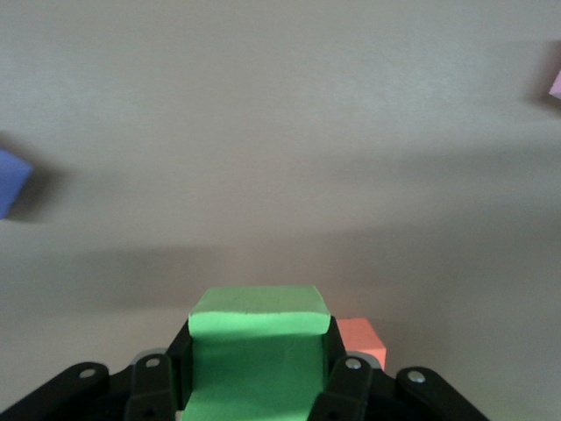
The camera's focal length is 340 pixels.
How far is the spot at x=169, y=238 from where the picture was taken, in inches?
13.2 inches
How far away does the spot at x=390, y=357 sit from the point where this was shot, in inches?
15.8 inches
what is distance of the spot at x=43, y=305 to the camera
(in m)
0.333 meters
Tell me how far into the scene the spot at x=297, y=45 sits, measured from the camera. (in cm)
30.8 centimeters
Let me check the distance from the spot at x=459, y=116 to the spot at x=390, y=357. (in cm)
28.2 centimeters
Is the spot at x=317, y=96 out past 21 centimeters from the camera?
yes
